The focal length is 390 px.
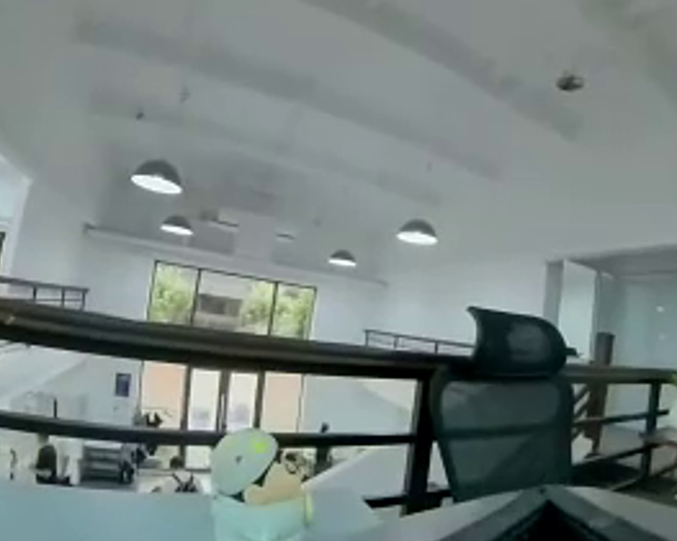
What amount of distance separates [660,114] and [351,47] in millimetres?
3329

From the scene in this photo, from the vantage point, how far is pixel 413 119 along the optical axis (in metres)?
4.609

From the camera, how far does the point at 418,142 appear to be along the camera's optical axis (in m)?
4.885

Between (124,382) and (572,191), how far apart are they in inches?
311.51

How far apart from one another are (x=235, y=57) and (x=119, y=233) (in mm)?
3973

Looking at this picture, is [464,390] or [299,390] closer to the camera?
[464,390]

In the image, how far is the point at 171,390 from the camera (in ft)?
22.215

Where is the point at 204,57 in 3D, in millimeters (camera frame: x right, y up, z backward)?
(-1546, 2295, -4092)

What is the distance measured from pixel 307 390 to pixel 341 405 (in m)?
0.557

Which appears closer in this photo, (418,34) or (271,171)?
(418,34)

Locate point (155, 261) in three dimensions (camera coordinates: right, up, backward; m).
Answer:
(-3.104, 0.173, -6.637)

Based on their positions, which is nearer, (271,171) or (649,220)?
(649,220)

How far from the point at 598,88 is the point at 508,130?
1.266 meters

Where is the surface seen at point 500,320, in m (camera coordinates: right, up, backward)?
(0.403, -0.126, -0.901)

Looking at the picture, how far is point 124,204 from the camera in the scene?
21.284 feet

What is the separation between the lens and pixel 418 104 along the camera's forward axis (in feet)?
14.169

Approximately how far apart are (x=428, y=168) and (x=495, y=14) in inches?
109.50

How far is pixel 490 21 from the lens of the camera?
293.7cm

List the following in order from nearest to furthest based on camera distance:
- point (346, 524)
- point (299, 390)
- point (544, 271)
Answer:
point (346, 524) → point (544, 271) → point (299, 390)

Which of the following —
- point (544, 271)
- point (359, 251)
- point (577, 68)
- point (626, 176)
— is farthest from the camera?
point (359, 251)

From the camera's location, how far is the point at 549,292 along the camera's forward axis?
4367mm

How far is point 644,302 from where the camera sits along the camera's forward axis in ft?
12.708

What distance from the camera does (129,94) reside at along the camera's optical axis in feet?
15.511
